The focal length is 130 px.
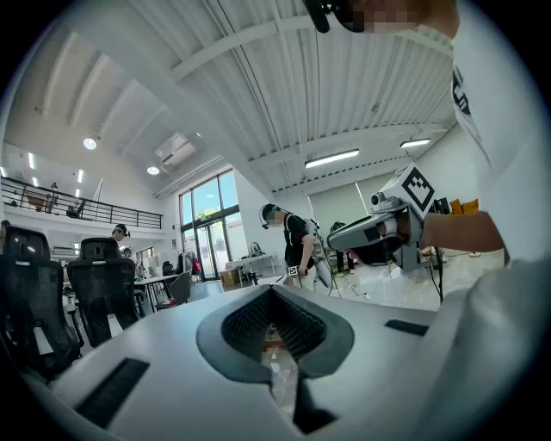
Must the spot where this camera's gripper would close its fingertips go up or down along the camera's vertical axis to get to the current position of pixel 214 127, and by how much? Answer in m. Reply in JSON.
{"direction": "up", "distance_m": 1.184}

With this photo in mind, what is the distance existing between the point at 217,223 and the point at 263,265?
2593 mm

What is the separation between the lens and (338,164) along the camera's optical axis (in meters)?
3.226

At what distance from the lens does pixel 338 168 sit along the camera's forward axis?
3.448 metres

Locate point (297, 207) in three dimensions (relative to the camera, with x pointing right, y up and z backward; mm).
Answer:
(768, 410, -3952)

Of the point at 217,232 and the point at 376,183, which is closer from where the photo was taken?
the point at 376,183

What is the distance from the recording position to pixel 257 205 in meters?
4.211

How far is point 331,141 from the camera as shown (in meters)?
2.026

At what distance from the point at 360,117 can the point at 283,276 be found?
2784mm

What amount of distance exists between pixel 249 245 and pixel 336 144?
3.561 metres

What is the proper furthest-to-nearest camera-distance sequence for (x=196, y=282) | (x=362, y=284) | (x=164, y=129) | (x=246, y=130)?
(x=196, y=282) → (x=164, y=129) → (x=362, y=284) → (x=246, y=130)

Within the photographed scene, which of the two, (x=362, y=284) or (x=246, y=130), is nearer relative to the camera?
(x=246, y=130)

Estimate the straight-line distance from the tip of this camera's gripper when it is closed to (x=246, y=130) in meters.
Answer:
2.077

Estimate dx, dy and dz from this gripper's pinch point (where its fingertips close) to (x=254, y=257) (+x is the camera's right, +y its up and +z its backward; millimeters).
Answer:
(-487, -921, -3244)

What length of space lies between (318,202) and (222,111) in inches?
136.95

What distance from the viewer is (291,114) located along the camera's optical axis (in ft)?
4.965

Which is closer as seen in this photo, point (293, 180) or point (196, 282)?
point (293, 180)

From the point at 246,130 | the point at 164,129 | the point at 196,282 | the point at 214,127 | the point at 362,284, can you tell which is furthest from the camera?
the point at 196,282

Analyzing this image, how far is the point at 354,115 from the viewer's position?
1.559 metres

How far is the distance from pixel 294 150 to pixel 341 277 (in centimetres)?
294.3

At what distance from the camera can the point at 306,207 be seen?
3893 mm

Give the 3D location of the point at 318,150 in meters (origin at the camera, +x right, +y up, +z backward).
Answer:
(0.922, 1.394, -2.320)

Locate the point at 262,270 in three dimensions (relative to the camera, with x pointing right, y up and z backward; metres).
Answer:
(-0.301, -1.471, -3.632)

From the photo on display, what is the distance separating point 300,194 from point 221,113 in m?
3.145

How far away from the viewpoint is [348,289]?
2.039 meters

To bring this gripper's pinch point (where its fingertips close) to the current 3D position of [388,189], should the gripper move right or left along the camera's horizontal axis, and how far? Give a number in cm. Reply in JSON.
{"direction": "right", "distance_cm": 18.1}

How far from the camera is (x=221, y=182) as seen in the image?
5.076 m
